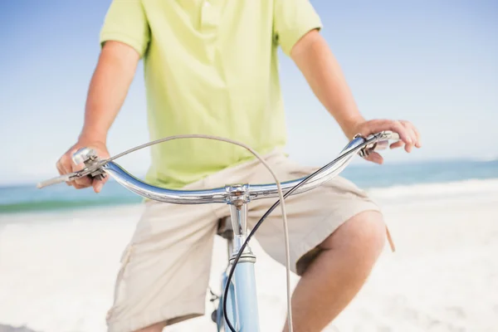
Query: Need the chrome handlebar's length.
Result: Roughly 2.0 ft.
